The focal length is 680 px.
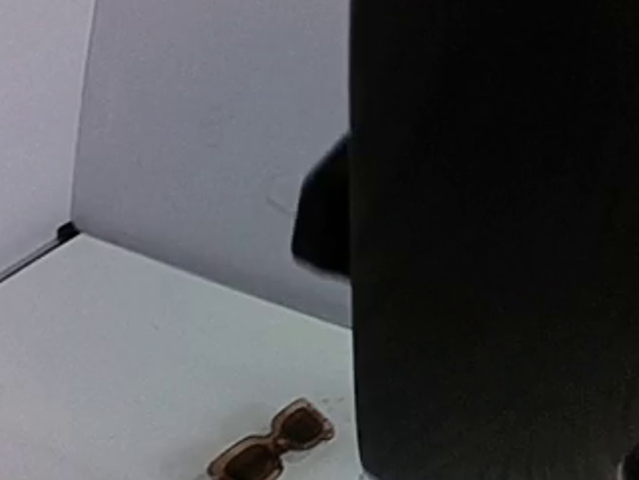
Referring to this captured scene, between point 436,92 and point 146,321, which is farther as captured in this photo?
point 146,321

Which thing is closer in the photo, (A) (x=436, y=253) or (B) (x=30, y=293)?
(A) (x=436, y=253)

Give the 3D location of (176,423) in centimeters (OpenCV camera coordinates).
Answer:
(-13.5, 17.0, 61.0)

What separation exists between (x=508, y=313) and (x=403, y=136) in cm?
3.2

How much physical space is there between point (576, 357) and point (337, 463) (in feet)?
1.772

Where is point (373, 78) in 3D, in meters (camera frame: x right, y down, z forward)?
(0.007, -0.020, 0.083)

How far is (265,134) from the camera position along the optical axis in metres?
0.828

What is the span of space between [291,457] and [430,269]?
545 millimetres

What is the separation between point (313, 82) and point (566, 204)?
0.732 m

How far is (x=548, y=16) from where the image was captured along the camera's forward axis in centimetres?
6.9

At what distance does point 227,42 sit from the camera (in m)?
0.800

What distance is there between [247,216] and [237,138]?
101 millimetres

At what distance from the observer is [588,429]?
119 mm

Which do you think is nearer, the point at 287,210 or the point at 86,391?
the point at 86,391

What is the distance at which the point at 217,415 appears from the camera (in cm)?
63.3

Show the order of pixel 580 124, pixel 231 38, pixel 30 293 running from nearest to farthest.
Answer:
1. pixel 580 124
2. pixel 30 293
3. pixel 231 38

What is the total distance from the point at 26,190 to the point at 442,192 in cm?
82.8

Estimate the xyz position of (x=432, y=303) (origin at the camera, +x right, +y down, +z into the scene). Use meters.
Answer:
(0.016, 0.009, 0.097)

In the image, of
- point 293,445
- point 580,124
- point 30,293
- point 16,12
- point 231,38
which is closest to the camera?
point 580,124

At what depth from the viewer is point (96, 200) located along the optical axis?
0.927 m

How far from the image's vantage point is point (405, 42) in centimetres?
7.7

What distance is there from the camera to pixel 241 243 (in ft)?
2.913

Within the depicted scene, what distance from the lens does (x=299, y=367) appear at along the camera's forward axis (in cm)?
73.9
